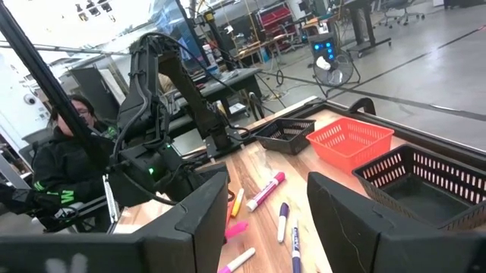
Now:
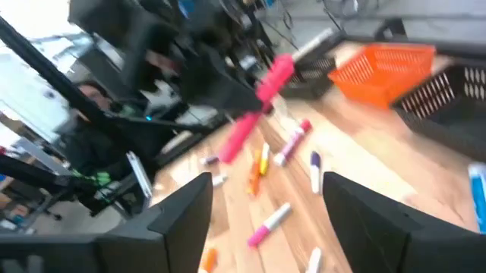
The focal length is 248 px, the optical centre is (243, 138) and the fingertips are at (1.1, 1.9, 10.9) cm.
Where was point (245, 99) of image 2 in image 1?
[229, 145]
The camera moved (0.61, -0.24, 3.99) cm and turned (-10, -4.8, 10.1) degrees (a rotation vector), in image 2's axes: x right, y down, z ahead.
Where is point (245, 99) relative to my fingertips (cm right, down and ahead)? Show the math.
In image 1: (229, 145)
Lens distortion: small
Corrected for the turn = (229, 145) rotated by (10, 4.8, -10.1) degrees = (247, 102)
Disparity in y = 102 - 99 = 3 px, too small to triangulate
Estimated depth ~ 23.5 cm
Right of the camera = (x - centre x) * depth / focal length = (245 - 243) * 23.5 / 248 = 0.2 cm
Down from the camera = (y - centre y) * depth / focal length = (99 - 138) * 23.5 / 248 = -3.7 cm
From the fingertips = (right, down, depth) - fingertips = (0.2, -3.7, 23.5) - (1.1, 1.9, 10.9) = (-0.9, -5.6, 12.6) cm
Would the fingertips close on that exact spot? no
